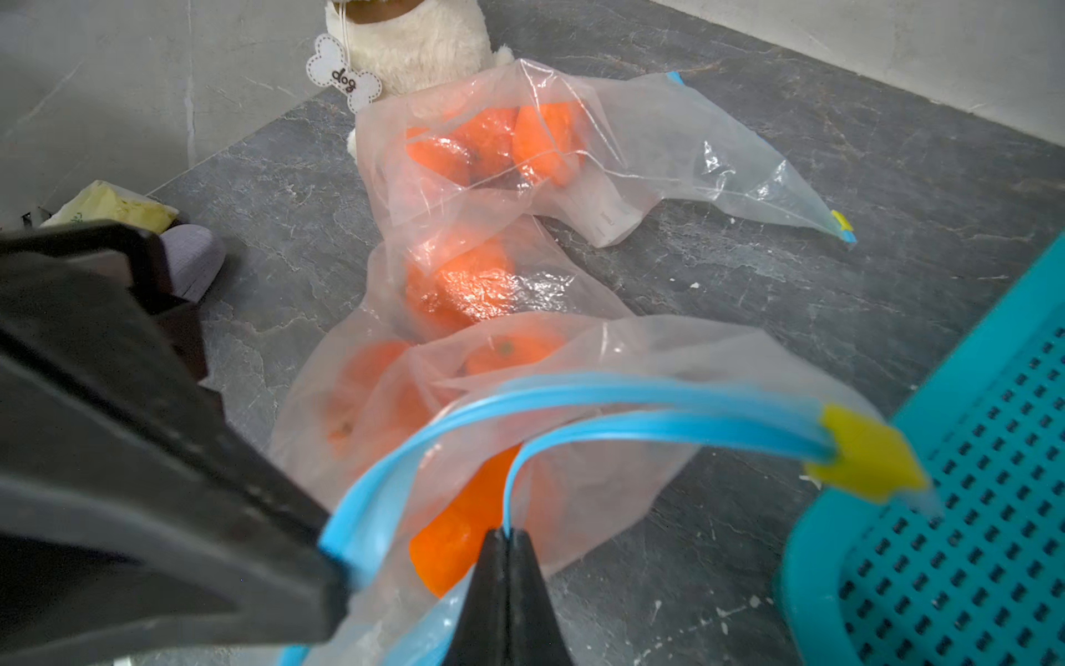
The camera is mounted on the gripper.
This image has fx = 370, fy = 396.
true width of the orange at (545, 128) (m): 0.056
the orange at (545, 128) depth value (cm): 29.2
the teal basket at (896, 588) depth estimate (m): 0.185
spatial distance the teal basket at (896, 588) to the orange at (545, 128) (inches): 13.1
